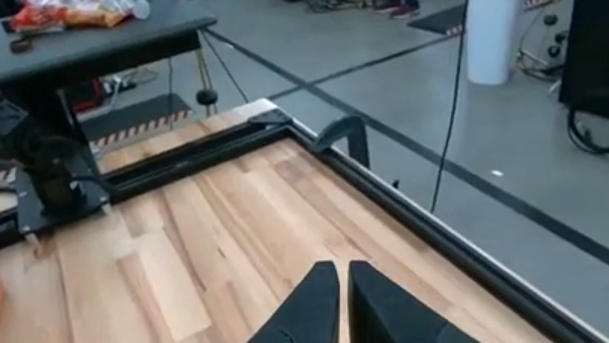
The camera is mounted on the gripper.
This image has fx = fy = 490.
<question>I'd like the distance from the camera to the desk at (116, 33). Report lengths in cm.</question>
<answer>102.4</answer>
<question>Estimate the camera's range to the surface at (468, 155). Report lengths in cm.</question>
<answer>234.6</answer>
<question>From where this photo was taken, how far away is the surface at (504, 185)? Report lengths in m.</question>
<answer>2.092</answer>
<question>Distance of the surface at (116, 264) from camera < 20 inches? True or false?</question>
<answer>false</answer>
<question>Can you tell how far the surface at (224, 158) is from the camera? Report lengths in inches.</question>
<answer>31.2</answer>
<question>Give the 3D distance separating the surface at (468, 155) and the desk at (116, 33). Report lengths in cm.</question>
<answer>178.5</answer>
